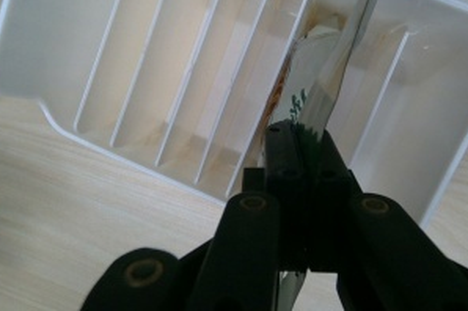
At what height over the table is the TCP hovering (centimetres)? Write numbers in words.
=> Fourteen centimetres.
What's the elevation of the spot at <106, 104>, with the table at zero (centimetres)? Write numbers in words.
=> Four centimetres.
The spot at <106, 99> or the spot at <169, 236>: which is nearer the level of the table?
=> The spot at <169, 236>.
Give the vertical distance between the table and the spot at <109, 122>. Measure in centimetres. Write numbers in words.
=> Four centimetres.
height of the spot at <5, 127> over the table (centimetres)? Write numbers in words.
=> Zero centimetres.
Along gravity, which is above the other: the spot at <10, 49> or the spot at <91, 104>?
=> The spot at <10, 49>.
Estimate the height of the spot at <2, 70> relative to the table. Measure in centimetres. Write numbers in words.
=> Nine centimetres.
